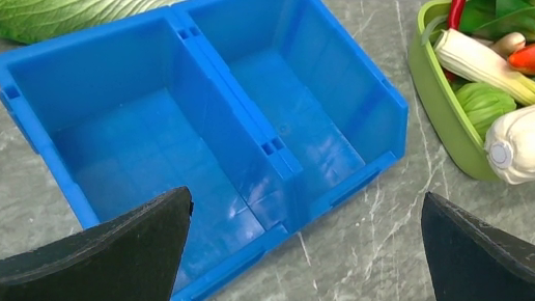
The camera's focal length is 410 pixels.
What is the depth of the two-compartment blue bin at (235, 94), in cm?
37.3
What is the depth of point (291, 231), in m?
0.377
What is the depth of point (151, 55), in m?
0.401
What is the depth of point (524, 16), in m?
0.547
